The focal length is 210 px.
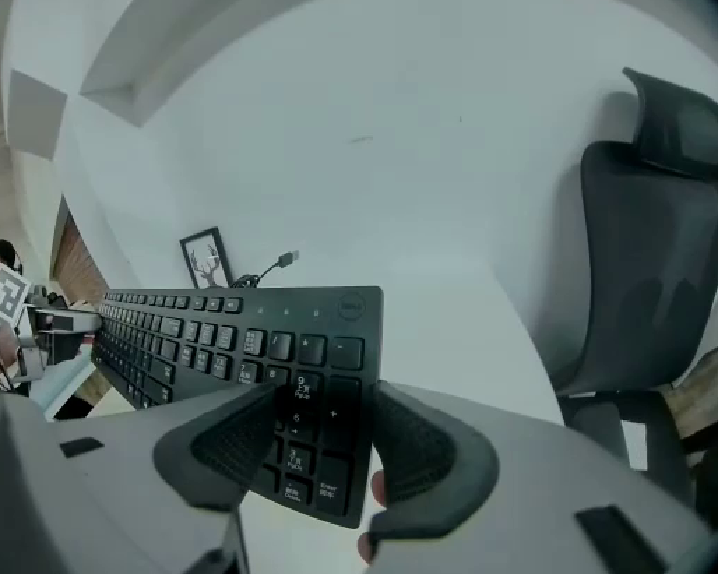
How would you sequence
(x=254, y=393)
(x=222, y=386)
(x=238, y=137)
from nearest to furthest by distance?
(x=254, y=393)
(x=222, y=386)
(x=238, y=137)

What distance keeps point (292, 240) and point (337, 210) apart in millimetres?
132

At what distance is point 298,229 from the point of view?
1.464 ft

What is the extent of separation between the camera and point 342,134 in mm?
324

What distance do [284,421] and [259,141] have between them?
47.0cm

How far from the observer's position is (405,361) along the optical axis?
0.912 feet

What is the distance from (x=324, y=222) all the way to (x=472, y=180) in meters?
0.30

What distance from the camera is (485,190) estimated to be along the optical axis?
34.2cm

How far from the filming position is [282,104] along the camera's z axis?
297 millimetres

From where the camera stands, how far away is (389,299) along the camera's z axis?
1.295 ft

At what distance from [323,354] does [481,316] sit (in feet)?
0.97

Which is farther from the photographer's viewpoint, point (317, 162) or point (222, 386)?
point (317, 162)

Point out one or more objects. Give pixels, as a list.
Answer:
- keyboard (231,324)

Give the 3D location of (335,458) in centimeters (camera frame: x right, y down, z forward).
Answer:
(-0.9, 9.0, 9.3)

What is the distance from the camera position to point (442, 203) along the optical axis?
0.37 metres

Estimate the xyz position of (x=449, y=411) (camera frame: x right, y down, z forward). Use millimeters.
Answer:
(35, 47, 73)

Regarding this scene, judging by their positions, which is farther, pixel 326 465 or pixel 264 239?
pixel 264 239

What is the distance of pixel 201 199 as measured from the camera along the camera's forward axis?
0.43m
